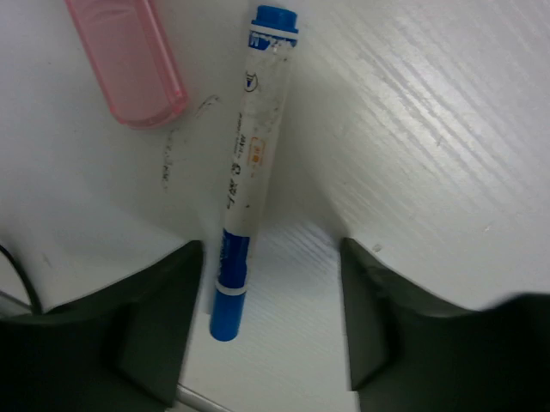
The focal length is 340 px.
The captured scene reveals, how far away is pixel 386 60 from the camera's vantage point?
0.377ft

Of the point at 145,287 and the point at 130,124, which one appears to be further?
the point at 130,124

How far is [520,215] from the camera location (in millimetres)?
140

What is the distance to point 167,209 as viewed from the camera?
0.145 m

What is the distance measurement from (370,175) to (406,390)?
8.6 cm

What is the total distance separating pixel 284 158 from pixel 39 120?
0.096m

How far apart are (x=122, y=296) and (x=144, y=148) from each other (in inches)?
2.75

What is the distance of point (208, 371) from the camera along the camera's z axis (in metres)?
0.194

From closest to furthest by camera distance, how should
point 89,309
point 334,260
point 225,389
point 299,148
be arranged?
point 89,309, point 299,148, point 334,260, point 225,389

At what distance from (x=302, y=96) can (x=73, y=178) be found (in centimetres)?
10.1

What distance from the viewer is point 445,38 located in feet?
0.364

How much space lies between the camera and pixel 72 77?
121 millimetres

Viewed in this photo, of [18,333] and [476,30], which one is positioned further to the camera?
[476,30]

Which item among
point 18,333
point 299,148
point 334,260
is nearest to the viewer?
point 18,333

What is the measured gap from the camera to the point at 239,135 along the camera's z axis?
0.387 feet

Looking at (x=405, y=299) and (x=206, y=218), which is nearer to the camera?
(x=405, y=299)

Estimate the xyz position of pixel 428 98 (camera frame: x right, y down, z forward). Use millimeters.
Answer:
(54, -40, 120)

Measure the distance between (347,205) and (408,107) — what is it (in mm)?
44

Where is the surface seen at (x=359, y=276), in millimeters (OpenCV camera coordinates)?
(26, 21, 107)

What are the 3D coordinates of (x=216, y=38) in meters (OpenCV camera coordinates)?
(-0.020, -0.059, 0.113)

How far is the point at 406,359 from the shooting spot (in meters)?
0.065

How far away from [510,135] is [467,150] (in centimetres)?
1.6

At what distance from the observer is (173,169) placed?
136mm
